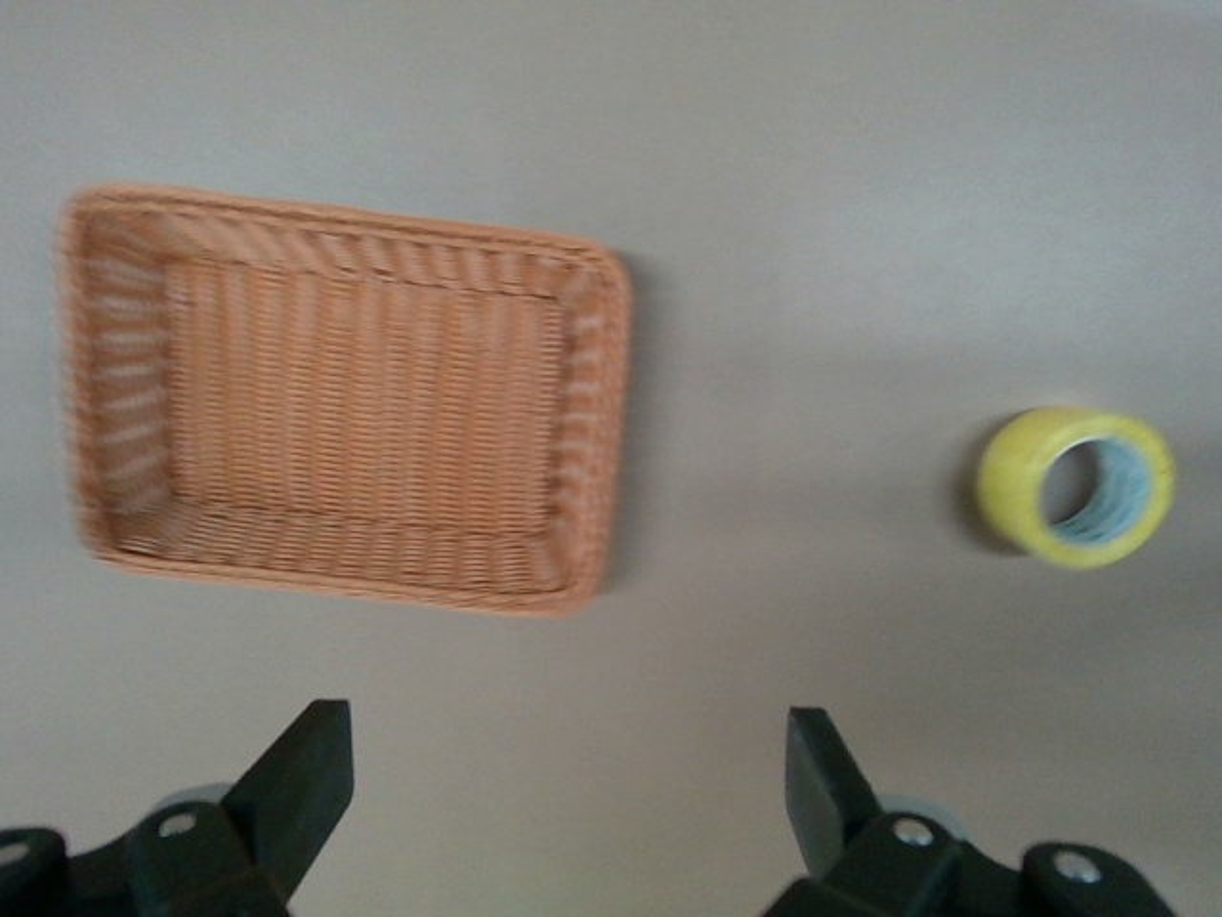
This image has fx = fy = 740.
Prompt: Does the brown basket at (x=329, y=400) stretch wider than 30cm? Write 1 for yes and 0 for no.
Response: 0

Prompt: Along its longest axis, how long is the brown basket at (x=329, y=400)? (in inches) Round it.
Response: Approximately 13in.

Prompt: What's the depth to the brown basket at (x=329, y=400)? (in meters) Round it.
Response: Close to 0.52m.

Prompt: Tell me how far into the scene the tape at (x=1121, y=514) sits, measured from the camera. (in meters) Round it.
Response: 0.52m from the camera.

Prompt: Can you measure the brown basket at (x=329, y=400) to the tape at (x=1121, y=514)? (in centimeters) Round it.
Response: Looks like 57cm.

